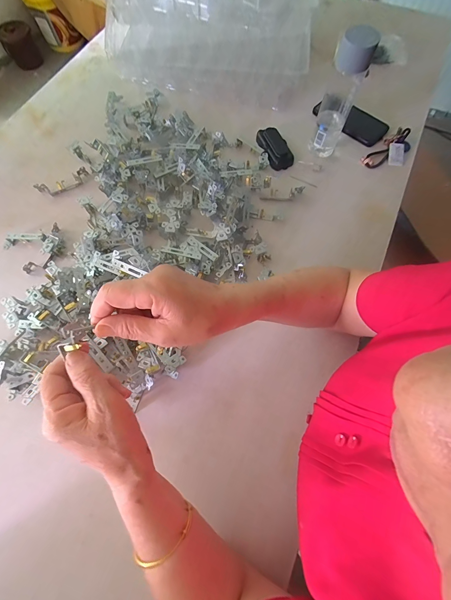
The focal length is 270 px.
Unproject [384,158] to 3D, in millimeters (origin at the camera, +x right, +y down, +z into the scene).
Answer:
(348, -311, 590)

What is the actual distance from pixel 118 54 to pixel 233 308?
684 mm

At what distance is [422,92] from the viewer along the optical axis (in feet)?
2.583

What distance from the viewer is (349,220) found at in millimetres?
539

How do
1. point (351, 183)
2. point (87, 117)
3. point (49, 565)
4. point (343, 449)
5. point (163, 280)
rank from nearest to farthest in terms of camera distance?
1. point (163, 280)
2. point (343, 449)
3. point (49, 565)
4. point (351, 183)
5. point (87, 117)

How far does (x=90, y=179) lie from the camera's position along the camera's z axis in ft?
1.899

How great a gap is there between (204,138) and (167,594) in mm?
747

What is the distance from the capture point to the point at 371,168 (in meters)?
0.585

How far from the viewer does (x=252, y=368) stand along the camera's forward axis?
1.439ft

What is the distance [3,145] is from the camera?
0.618 meters

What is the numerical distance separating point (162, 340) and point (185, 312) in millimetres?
35

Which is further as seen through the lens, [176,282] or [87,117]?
[87,117]

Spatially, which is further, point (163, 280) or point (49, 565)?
point (49, 565)

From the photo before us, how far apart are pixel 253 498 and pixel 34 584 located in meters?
0.304

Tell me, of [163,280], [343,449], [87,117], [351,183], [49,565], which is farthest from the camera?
[87,117]

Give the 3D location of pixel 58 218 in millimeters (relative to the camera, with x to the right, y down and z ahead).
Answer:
(-340, -166, 549)

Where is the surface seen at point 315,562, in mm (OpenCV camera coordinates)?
(80, 234, 241)

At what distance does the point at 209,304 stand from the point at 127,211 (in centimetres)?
36.2

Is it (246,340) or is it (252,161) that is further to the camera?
(252,161)

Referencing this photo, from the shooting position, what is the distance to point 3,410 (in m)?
0.430

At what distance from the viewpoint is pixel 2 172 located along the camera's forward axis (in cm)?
59.3

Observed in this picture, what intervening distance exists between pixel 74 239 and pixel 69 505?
44.4cm

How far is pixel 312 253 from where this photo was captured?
0.536m
